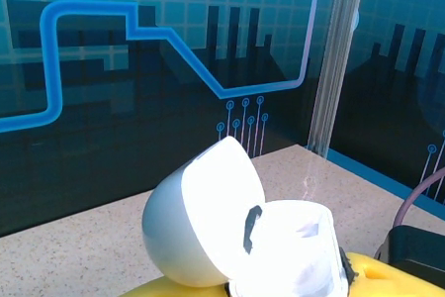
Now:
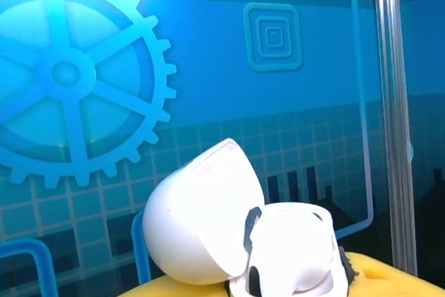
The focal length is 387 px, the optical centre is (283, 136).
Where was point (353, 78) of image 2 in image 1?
out of view
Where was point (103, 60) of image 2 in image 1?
out of view
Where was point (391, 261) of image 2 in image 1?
[308, 126]
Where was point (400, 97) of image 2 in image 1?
out of view
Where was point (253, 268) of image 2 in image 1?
moved
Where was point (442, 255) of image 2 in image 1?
[358, 127]
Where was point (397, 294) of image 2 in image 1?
on the gripper
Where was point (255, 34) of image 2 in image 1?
out of view
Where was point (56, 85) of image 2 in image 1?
out of view
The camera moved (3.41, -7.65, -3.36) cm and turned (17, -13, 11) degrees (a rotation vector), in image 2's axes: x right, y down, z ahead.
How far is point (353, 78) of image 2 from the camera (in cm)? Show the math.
In image 1: out of view, so can't triangulate
Depth ≈ 78.3 cm
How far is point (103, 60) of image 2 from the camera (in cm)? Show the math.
In image 1: out of view, so can't triangulate
Depth ≈ 51.6 cm
